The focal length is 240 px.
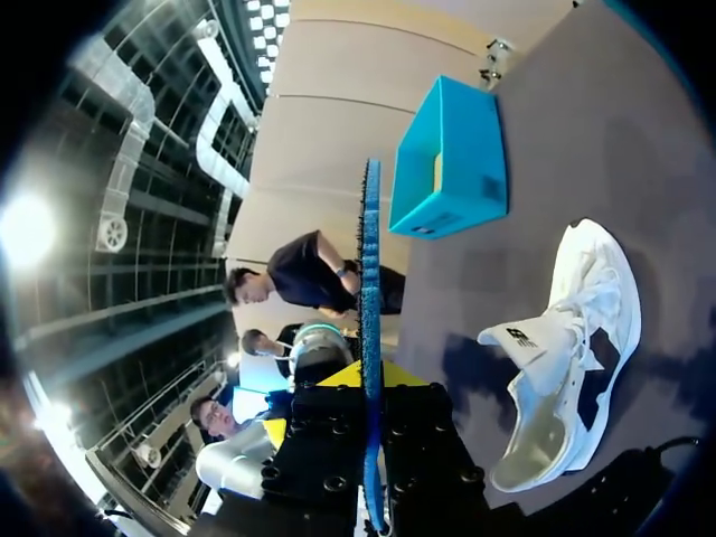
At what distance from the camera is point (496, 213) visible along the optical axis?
37.5cm

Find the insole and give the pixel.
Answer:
(370,336)

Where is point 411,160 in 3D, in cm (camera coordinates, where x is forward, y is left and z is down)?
(71.2, -12.4, -38.1)

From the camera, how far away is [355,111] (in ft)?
5.178

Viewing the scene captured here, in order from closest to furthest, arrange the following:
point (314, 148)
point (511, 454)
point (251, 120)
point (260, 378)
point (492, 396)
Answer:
point (511, 454) → point (492, 396) → point (314, 148) → point (260, 378) → point (251, 120)

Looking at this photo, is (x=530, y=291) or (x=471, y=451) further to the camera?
(x=471, y=451)

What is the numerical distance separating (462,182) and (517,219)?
0.114 m

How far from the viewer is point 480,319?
42.2cm

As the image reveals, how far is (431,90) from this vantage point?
396 millimetres

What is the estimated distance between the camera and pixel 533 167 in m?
0.293

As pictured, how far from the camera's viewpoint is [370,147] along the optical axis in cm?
170.8

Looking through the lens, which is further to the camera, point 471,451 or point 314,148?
point 314,148

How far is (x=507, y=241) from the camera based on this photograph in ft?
1.197

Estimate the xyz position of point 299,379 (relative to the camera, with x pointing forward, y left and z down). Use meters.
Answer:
(0.240, 0.085, 0.119)

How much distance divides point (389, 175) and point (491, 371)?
176.8cm

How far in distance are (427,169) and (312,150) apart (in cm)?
130.6

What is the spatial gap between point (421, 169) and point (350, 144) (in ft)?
4.035

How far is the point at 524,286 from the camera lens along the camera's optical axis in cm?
31.3
